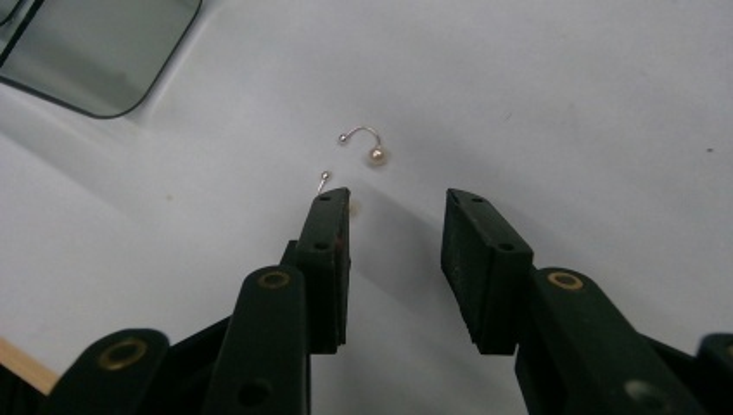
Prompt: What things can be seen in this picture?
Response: There are two black gripper fingers, two small curved pieces of jewellery with beads, part of a dark-rimmed object with rounded corners, and a pale surface.

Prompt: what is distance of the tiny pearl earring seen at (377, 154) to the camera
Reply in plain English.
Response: 123 mm from the camera.

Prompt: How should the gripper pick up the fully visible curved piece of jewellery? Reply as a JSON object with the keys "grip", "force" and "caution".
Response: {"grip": "close the fingertips on the larger bead", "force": "light", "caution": "avoid bending the thin wire or scratching the bead"}

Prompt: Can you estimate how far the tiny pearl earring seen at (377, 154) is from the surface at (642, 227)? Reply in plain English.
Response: About 86 mm, straight-line.

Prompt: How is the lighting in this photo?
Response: The lighting is dim and soft, with faint shadows on the pale surface.

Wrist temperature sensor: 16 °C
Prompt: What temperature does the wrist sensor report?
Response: The wrist sensor reports 16 °C.

